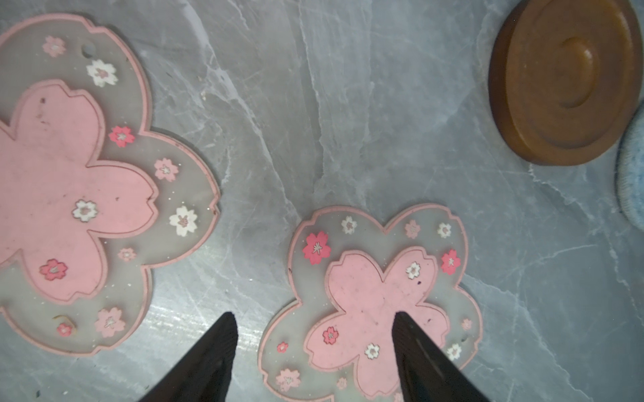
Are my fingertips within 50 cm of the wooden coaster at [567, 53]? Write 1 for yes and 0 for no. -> 1
